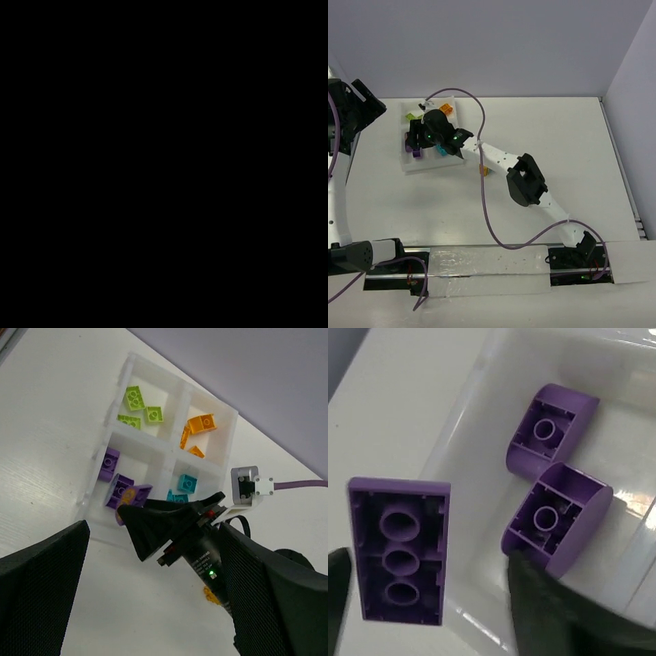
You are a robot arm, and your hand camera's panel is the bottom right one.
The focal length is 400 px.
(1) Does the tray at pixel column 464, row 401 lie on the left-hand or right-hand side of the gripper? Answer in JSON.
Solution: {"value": "right"}
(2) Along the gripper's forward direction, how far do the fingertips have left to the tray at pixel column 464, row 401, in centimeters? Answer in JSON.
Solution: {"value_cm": 9.3}
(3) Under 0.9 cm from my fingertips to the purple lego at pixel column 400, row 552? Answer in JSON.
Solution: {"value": false}
